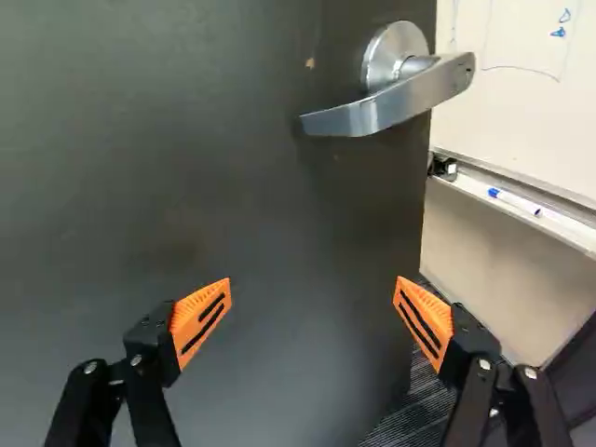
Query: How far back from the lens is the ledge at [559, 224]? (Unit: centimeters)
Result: Maybe 44.1 cm.
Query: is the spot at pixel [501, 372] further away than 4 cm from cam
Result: Yes.
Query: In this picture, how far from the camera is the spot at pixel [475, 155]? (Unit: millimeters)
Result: Depth: 622 mm.
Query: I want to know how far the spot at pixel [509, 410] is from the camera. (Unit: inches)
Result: 3.9 in or so.
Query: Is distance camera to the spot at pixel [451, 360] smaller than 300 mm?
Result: Yes.
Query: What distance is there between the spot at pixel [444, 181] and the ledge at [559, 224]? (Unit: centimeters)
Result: It comes to 28.1 cm.
